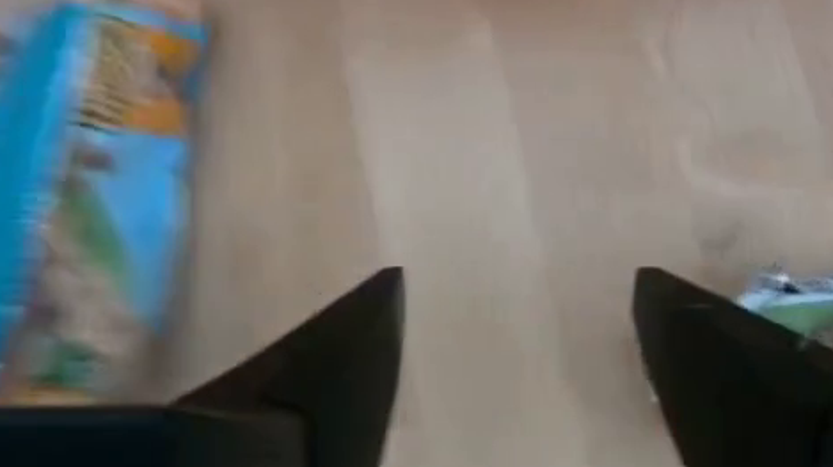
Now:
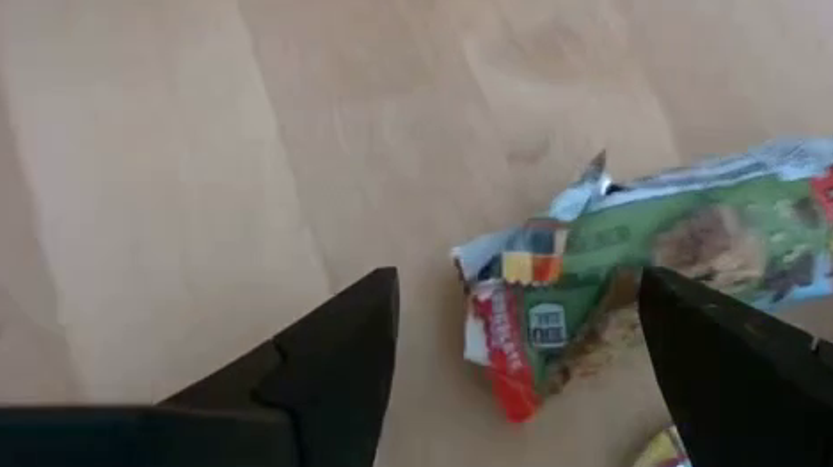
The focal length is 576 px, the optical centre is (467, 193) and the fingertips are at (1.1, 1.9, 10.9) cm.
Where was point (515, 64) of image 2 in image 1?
[719, 164]
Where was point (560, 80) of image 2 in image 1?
[755, 180]
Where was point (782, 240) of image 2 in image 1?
out of view
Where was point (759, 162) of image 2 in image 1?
out of view
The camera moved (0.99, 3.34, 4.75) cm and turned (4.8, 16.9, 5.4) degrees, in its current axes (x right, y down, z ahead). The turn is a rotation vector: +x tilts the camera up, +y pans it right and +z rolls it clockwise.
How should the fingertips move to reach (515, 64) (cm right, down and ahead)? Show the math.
Same point in image 1: (719, 164)
Lens distortion: small
Without the rotation = (719, 164) rotated by (-4.8, -16.9, -5.4) degrees = (534, 199)
Disparity in y = 199 - 64 = 135 px
Pixels from centre = 199 - 193 = 6 px
Depth = (focal length · move down - pixels from centre · move ahead) / disparity = (576 · 3.34 - 6 · 4.75) / 135 = (1923.84 - 28.5) / 135 = 1895.34 / 135 = 14.0 cm
Right of the camera = (x - centre x) · depth / focal length = (515 - 467) · 14.0 / 576 = 1.2 cm
Down from the camera = (y - centre y) · depth / focal length = (64 - 193) · 14.0 / 576 = -3.1 cm
From the fingertips = (right, down, depth) - fingertips = (1.2, -3.1, 14.0) - (1.1, 1.9, 10.9) = (0.1, -5.0, 3.1) cm
Is that point where the fingertips would close? no
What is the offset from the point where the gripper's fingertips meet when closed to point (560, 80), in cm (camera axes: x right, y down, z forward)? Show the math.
Same point in image 1: (755, 180)
Lens distortion: small
Without the rotation = (755, 180) rotated by (-4.8, -16.9, -5.4) degrees = (565, 211)
Disparity in y = 211 - 80 = 131 px
Pixels from centre = 211 - 193 = 18 px
Depth = (focal length · move down - pixels from centre · move ahead) / disparity = (576 · 3.34 - 18 · 4.75) / 131 = (1923.84 - 85.5) / 131 = 1838.34 / 131 = 14.0 cm
Right of the camera = (x - centre x) · depth / focal length = (560 - 467) · 14.0 / 576 = 2.3 cm
Down from the camera = (y - centre y) · depth / focal length = (80 - 193) · 14.0 / 576 = -2.7 cm
From the fingertips = (right, down, depth) - fingertips = (2.3, -2.7, 14.0) - (1.1, 1.9, 10.9) = (1.2, -4.6, 3.1) cm
Is that point where the fingertips would close? no
